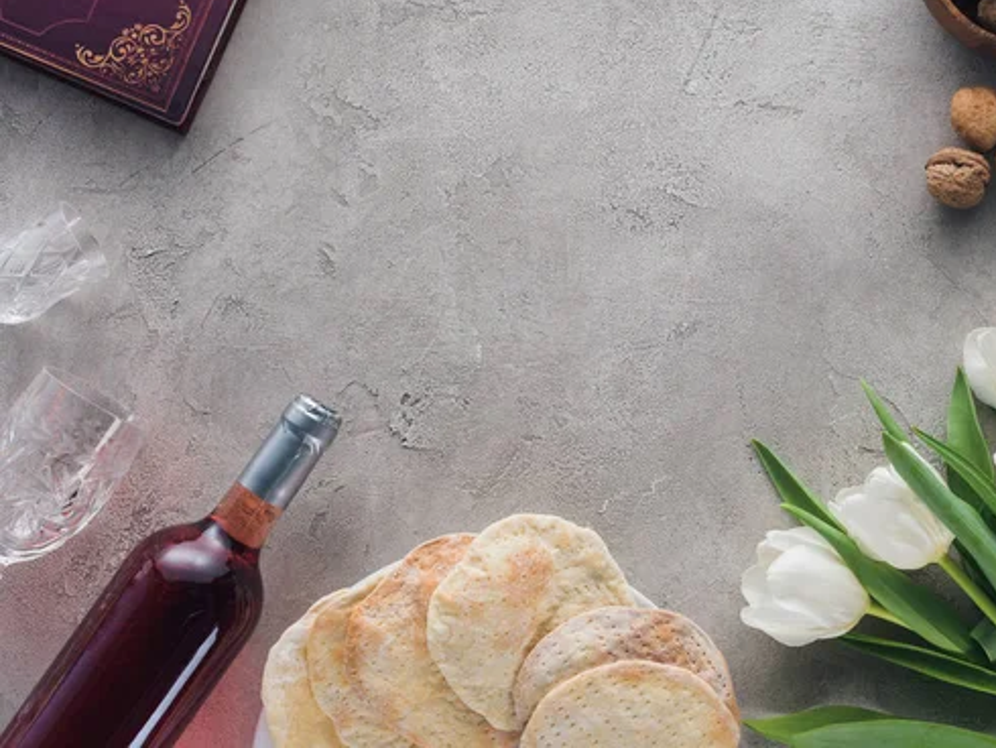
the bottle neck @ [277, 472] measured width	3.0cm
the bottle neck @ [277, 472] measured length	8.7cm
